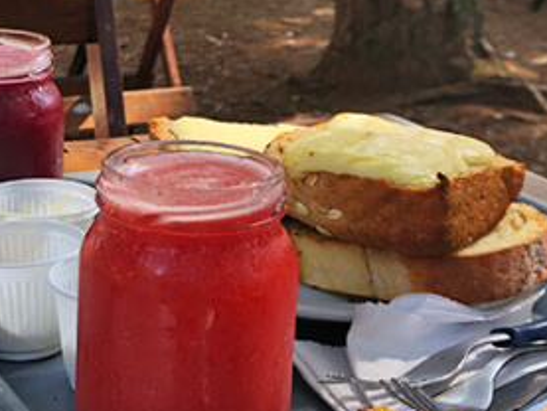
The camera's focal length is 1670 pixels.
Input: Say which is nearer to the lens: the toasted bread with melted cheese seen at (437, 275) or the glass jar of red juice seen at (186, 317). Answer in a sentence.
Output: The glass jar of red juice sits closer.
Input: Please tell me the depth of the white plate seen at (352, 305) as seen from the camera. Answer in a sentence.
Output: Its depth is about 72.5 cm.
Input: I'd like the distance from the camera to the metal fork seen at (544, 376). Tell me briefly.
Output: Around 66.6 cm.
